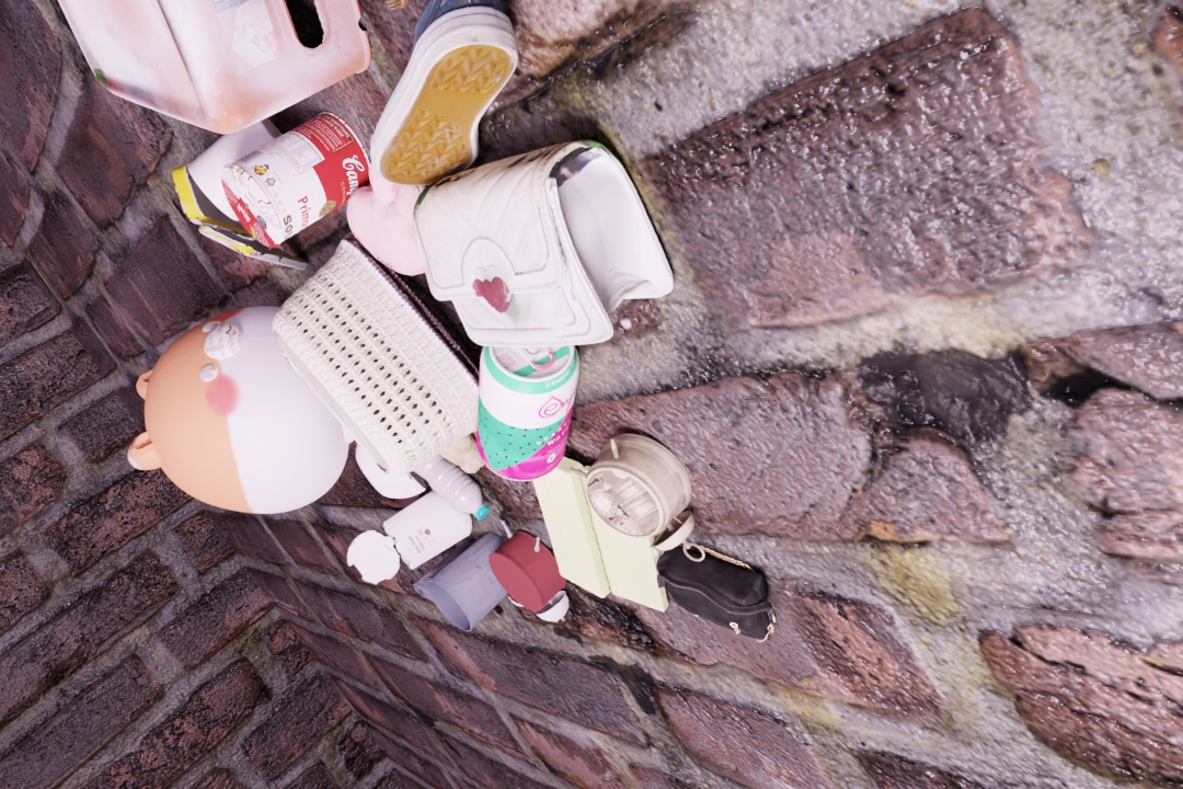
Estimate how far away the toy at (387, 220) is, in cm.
95.2
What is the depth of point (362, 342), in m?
0.983
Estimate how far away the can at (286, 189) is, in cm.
97.3
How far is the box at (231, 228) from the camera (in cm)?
113.7
